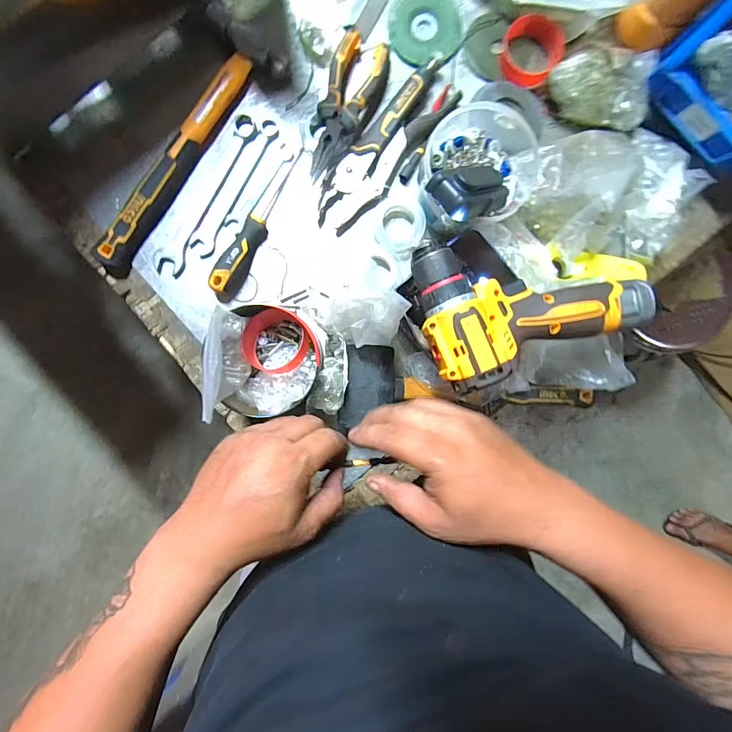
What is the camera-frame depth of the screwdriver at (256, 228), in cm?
45.8
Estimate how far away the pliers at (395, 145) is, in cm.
46.3
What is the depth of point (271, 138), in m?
0.463
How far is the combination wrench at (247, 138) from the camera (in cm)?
46.4
